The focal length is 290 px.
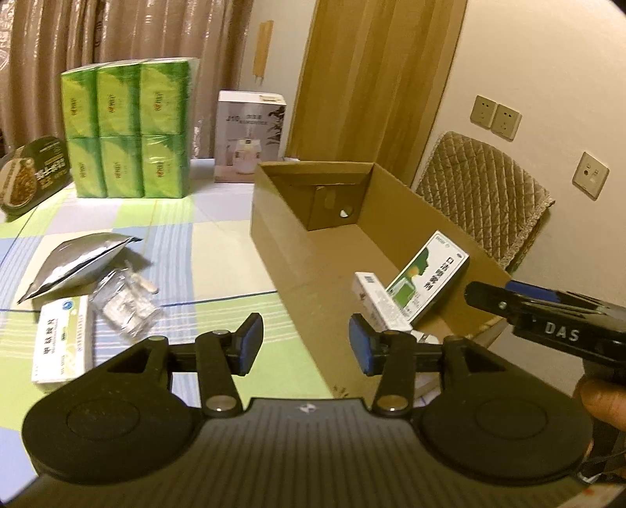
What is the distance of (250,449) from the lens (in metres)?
0.046

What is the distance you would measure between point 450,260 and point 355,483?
33.2 centimetres

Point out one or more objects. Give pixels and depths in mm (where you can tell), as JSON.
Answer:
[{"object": "silver pouch", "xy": [74, 261], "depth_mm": 278}, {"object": "white medicine box", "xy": [62, 340]}, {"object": "cardboard box", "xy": [297, 250], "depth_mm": 299}, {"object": "clear crinkly packet", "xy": [125, 304]}]

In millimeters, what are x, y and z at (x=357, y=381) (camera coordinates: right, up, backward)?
(42, -112, -230)

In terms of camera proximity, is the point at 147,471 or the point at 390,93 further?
the point at 390,93

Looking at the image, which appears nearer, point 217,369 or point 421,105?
point 217,369

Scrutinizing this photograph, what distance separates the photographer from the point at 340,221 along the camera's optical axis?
53.2 centimetres

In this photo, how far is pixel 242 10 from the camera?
1034mm

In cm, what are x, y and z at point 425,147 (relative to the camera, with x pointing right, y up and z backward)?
(41.3, 35.8, -93.1)

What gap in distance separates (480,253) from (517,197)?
430 mm

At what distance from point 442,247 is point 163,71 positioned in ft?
1.600

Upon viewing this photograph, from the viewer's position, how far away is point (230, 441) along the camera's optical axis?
0.157 ft

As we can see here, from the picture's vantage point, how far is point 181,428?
0.048 metres

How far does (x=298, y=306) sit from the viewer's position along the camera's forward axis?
0.323 metres

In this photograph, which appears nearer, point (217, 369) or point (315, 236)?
point (217, 369)

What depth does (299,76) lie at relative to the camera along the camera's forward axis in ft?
2.112

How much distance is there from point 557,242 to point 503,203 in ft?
0.612

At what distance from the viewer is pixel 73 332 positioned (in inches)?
9.27
